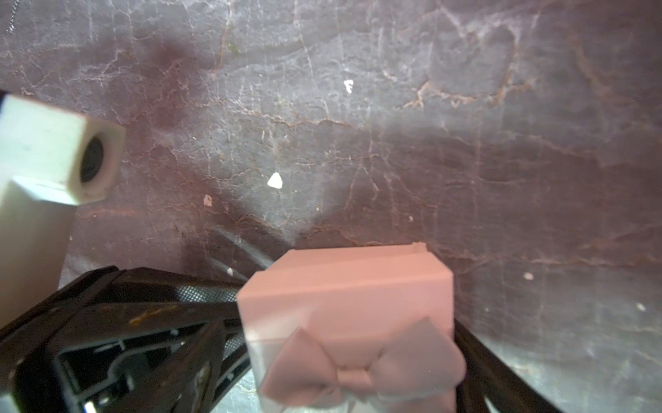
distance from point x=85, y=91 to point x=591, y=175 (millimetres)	287
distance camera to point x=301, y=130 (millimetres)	121
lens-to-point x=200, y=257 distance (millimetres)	151
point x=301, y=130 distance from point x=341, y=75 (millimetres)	31
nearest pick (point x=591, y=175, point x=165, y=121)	point x=591, y=175
